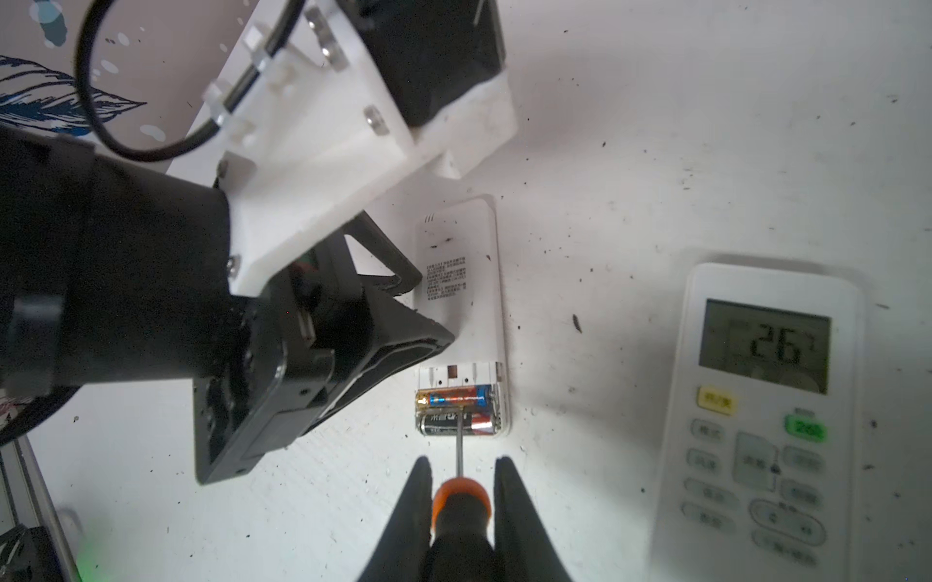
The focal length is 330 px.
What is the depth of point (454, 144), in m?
0.090
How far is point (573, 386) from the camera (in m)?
0.162
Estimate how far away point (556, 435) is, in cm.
15.9
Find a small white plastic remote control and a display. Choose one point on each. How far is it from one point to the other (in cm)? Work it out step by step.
Small white plastic remote control: pixel (755, 506), depth ≈ 11.4 cm
Display: pixel (765, 344), depth ≈ 12.6 cm
Difference in the image plane ≈ 5.3 cm
Depth difference = 12.6 - 11.4 = 1.2 cm
Distance = sqrt(difference in the image plane^2 + depth difference^2) = sqrt(5.3^2 + 1.2^2) = 5.4 cm
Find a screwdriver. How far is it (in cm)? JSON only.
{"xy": [461, 556], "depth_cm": 6.1}
